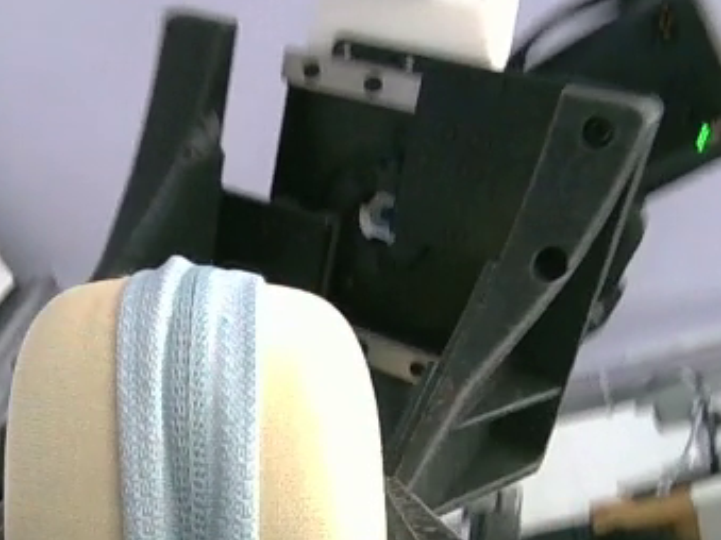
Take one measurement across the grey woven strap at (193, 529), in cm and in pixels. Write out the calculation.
Actual span ≈ 1.6 cm
Edges: (123, 531), (257, 529)
Apparent span = sqrt((257 - 123)^2 + (531 - 529)^2) = 134 px
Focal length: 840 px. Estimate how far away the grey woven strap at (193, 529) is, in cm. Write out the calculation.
Depth = focal length * actual span / apparent span = 840 * 1.6 / 134 = 10.0 cm
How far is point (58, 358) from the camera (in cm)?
10.2
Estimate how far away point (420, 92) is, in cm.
22.6
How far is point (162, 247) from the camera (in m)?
0.24
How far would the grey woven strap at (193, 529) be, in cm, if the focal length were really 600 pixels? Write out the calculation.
Depth = focal length * actual span / apparent span = 600 * 1.6 / 134 = 7.2 cm
